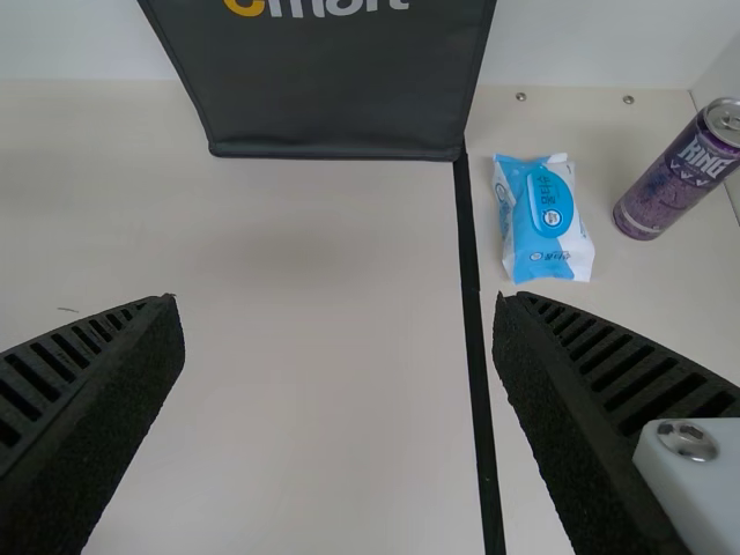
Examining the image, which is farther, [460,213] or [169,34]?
[460,213]

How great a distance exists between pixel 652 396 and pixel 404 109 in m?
0.444

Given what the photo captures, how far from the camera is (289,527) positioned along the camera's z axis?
14.86 inches

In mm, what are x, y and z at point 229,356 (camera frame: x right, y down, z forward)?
(-136, 77, 437)

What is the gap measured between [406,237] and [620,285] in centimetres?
23.1

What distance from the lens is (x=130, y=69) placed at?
0.571 metres

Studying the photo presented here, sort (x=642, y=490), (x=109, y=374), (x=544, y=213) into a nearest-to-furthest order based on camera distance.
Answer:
(x=642, y=490), (x=109, y=374), (x=544, y=213)

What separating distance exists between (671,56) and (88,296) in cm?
72.3

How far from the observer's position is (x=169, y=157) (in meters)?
0.533

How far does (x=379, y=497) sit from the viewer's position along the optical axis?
38.8 cm

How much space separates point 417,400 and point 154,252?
0.314m

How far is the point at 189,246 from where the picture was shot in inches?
19.09

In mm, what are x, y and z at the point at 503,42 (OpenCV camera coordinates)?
(158, -280, 538)

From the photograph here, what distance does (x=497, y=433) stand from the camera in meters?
0.411

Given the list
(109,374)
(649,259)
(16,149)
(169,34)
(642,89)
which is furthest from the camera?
(642,89)

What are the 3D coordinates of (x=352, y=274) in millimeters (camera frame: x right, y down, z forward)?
(-20, -3, 474)

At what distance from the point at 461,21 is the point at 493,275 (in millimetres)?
241

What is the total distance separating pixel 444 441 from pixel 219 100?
39.9 centimetres

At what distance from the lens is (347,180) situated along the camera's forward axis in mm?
523

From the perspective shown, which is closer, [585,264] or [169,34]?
[169,34]

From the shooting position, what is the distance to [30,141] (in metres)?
0.541

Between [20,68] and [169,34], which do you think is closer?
[169,34]

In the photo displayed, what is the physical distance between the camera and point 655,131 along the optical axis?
1.851 feet
